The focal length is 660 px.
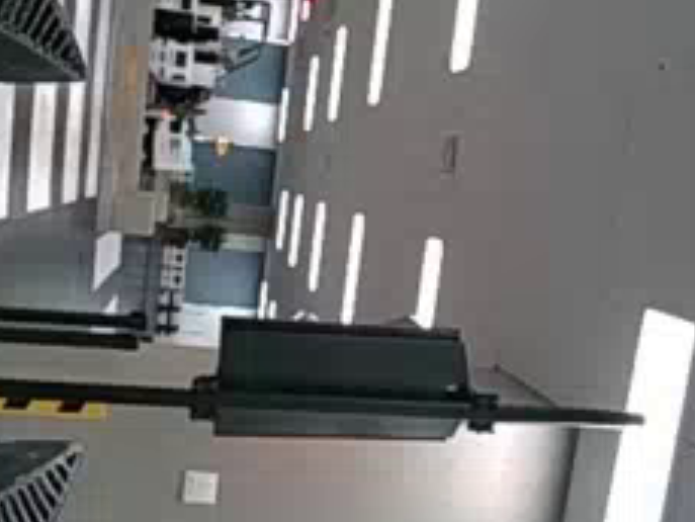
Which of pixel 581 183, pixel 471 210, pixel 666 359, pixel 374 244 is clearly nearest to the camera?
pixel 666 359

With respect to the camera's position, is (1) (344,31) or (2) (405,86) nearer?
(2) (405,86)

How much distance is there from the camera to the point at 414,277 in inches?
190.35

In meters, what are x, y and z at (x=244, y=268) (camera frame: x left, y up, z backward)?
(1.463, -0.105, -9.202)

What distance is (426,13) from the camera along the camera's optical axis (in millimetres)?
5085

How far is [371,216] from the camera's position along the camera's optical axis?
6083 millimetres

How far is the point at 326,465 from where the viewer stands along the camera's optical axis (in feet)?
8.204

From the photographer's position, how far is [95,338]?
7.709ft

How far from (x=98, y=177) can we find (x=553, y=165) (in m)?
4.423

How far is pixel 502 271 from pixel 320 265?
4791 mm

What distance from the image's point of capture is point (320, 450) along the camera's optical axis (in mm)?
2488

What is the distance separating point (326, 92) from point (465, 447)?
654.4 centimetres

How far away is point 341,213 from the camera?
730.5 centimetres

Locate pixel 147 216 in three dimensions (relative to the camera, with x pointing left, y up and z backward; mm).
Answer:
(2031, 447, -6560)

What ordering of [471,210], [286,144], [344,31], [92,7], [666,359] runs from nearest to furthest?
1. [666,359]
2. [471,210]
3. [92,7]
4. [344,31]
5. [286,144]

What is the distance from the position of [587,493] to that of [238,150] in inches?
290.63

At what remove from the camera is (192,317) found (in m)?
9.141

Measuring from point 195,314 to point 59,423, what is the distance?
22.859 feet

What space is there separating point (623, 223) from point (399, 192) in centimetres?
293.1

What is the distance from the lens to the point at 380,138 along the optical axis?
5996 mm

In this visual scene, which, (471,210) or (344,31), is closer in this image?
(471,210)

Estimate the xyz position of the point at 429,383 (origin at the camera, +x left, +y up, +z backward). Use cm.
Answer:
(-22.4, -34.2, -183.8)

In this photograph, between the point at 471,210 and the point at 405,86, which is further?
the point at 405,86
